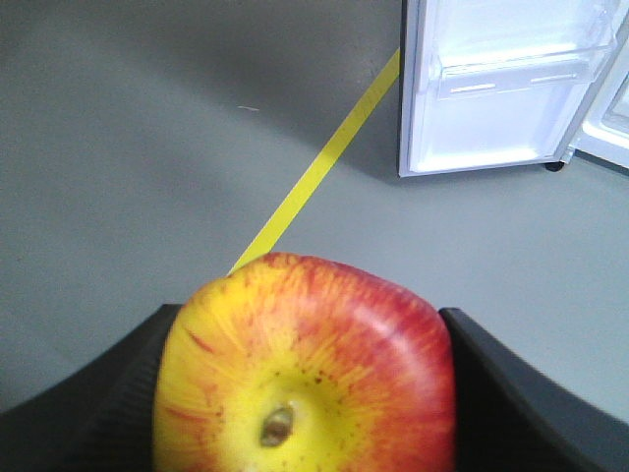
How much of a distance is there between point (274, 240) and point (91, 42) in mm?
1062

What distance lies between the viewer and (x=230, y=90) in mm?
1518

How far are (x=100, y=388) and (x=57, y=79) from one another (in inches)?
72.15

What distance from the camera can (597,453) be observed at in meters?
0.07

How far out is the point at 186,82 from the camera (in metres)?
1.56

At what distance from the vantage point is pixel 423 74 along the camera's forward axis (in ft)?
2.85

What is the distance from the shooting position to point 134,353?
0.10 metres

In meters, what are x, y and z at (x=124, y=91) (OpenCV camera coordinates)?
(-0.618, -0.406, 1.574)

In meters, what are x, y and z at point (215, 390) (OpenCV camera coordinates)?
(-0.019, 0.034, 0.095)

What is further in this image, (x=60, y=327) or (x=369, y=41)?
(x=369, y=41)

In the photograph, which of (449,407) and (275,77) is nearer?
(449,407)

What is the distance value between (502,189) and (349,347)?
122.6cm

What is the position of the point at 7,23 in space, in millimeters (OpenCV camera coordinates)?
(-1149, -725, 1813)

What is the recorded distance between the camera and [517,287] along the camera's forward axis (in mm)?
1107

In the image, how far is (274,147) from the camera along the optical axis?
1.39m

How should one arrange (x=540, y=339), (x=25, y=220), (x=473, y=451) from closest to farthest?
(x=473, y=451) < (x=540, y=339) < (x=25, y=220)

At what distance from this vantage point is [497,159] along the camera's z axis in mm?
1150

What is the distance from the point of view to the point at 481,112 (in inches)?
39.72

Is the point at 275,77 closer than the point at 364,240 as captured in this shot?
No

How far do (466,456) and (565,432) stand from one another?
2.9 cm

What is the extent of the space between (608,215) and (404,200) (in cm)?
47.5

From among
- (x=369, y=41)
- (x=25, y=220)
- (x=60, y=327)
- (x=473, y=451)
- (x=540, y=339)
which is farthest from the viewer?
(x=369, y=41)

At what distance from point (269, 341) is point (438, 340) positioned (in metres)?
0.04
